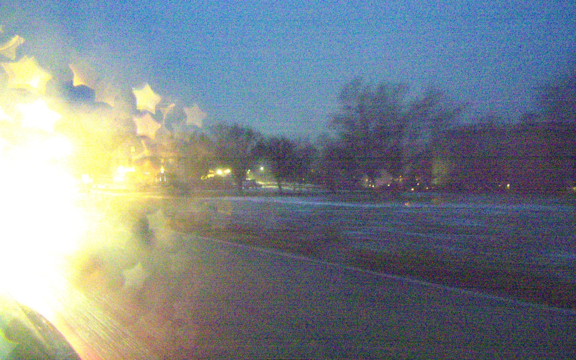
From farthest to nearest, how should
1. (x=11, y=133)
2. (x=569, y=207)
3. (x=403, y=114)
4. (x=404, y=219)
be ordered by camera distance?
(x=11, y=133) > (x=403, y=114) > (x=569, y=207) > (x=404, y=219)

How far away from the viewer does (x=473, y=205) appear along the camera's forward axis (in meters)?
15.5

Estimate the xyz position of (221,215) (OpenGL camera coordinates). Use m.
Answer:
(-2.60, -1.48, -12.55)

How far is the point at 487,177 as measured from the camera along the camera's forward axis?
6078cm

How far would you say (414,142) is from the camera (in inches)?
829

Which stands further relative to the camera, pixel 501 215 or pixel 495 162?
pixel 495 162

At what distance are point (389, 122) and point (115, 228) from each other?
21189 mm

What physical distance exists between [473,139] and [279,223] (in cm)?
6757

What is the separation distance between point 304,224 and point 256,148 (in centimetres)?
2446

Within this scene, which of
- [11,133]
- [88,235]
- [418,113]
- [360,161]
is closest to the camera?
[88,235]

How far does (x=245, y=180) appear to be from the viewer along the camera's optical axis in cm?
3788

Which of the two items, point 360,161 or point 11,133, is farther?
point 11,133

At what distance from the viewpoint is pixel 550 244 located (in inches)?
239

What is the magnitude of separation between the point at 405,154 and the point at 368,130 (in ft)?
10.1

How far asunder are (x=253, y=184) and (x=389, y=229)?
217ft

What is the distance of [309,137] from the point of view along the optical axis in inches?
1242

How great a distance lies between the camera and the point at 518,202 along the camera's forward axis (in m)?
16.3

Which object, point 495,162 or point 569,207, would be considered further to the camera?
point 495,162

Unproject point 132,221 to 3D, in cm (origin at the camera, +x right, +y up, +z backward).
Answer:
(-598, -164, -1186)

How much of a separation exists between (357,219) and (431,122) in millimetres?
14954

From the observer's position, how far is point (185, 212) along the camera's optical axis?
1377 cm

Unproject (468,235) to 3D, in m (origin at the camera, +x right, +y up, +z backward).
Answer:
(4.47, -1.33, -7.24)

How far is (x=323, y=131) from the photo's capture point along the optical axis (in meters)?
22.9
